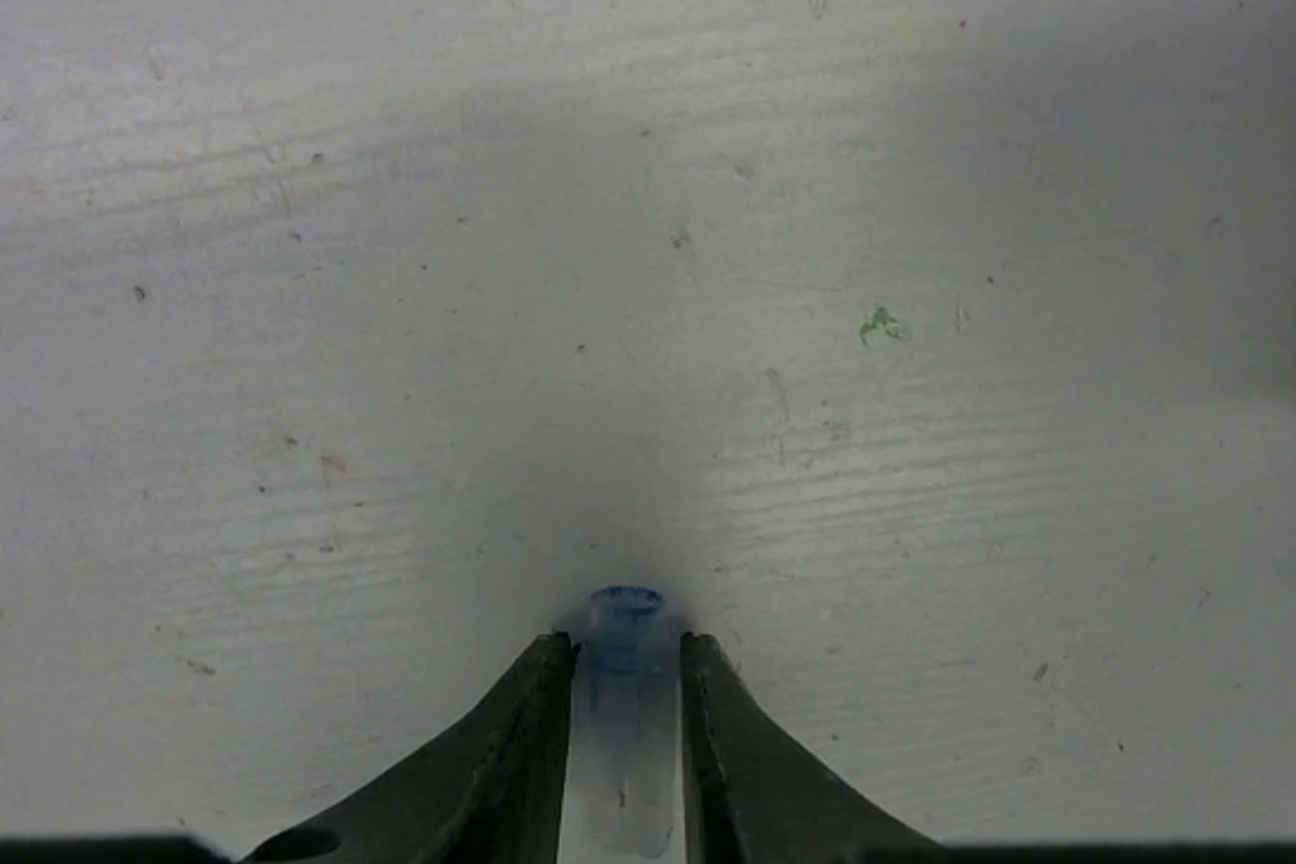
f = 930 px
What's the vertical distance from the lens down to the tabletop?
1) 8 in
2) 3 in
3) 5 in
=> 3) 5 in
